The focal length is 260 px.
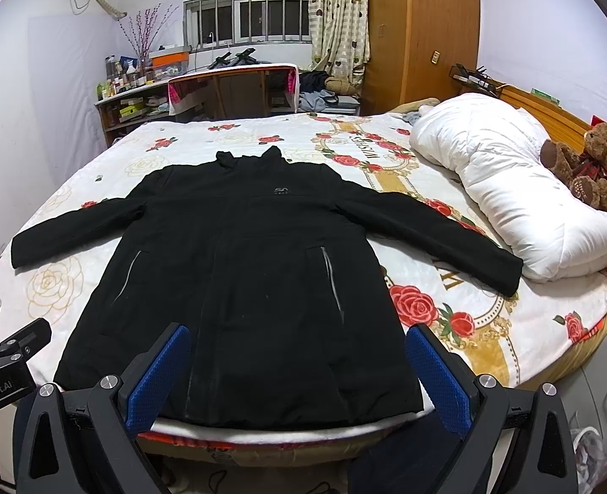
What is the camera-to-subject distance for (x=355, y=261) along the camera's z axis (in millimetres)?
427

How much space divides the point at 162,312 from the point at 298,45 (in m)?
2.21

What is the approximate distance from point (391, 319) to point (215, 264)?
11.34 inches

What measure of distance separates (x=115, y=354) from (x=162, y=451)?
171mm

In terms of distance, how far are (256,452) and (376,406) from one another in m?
0.16

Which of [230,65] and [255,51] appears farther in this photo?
[255,51]

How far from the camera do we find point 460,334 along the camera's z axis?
0.35 meters

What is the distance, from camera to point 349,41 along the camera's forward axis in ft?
5.09

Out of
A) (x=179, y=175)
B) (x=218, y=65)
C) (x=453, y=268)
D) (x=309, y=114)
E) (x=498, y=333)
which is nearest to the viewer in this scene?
(x=498, y=333)

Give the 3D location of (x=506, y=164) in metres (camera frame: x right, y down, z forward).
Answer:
(0.541, -0.221, 0.505)

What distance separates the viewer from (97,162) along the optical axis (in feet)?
2.52

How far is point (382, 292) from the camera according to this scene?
38.0 cm

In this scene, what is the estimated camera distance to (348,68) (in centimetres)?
171.2

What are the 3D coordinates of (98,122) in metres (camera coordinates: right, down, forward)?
(-1.598, -0.989, 1.377)

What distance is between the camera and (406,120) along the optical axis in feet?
4.25

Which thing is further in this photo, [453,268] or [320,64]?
[320,64]

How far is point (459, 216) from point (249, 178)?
57.0 cm

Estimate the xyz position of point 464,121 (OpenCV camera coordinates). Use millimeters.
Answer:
(534, -415, 662)

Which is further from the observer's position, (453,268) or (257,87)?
(257,87)

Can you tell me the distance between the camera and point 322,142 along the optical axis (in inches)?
38.27

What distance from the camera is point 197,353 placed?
0.29m

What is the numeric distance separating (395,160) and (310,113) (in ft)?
2.38

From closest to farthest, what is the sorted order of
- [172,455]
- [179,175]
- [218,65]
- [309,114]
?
[172,455]
[179,175]
[309,114]
[218,65]
